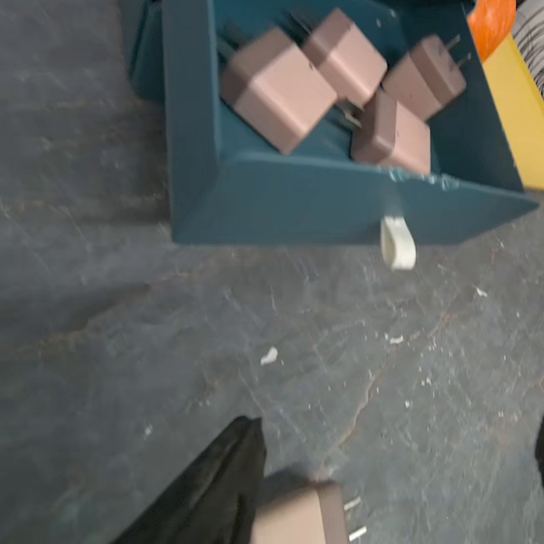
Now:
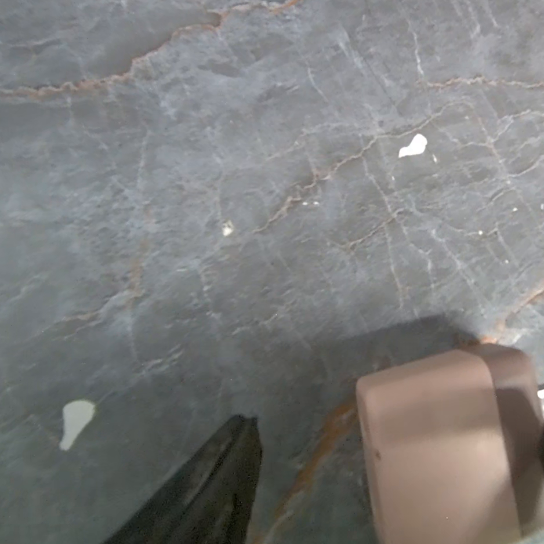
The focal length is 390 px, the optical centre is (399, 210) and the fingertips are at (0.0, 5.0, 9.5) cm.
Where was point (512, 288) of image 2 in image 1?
[328, 440]
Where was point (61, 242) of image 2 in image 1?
[24, 459]
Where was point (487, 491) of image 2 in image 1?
out of view
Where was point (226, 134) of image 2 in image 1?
[150, 364]
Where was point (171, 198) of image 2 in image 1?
[110, 413]
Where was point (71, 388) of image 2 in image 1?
out of view
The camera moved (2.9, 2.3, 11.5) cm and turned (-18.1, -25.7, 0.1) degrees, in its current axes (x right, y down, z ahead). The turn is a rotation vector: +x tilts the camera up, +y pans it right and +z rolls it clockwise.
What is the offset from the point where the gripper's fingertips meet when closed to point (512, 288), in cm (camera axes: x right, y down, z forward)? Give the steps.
In image 1: (328, 440)
Lens distortion: small
Without the rotation = (328, 440) rotated by (18.1, 25.7, -0.1) degrees = (506, 297)
Disparity in y = 297 - 288 = 9 px, too small to triangulate
Depth by eye ≈ 13.5 cm
Right of the camera ≈ 3.9 cm
Down from the camera ≈ 2.5 cm
From the fingertips = (right, down, depth) - fingertips = (3.9, 2.5, 13.5) - (0.0, 5.0, 9.5) = (3.9, -2.5, 4.0) cm
Would the fingertips close on that exact spot? no
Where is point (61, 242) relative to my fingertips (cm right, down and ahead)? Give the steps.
In image 1: (24, 459)
Lens distortion: small
Without the rotation = (24, 459) rotated by (18.1, 25.7, -0.1) degrees = (293, 275)
Disparity in x = 293 - 61 = 232 px
Pixels from centre = 293 - 399 = -106 px
Depth = (focal length × move right - pixels from centre × move ahead) / disparity = (390 × 2.9 - (-106) × 11.5) / 232 = (1131 - (-1219)) / 232 = 2350 / 232 = 10.1 cm
Right of the camera = (x - centre x) × depth / focal length = (61 - 399) × 10.1 / 390 = -8.8 cm
Down from the camera = (y - centre y) × depth / focal length = (242 - 210) × 10.1 / 390 = 0.8 cm
From the fingertips = (right, down, depth) - fingertips = (-8.8, 0.8, 10.1) - (0.0, 5.0, 9.5) = (-8.8, -4.2, 0.6) cm
Would the fingertips close on that exact spot? no
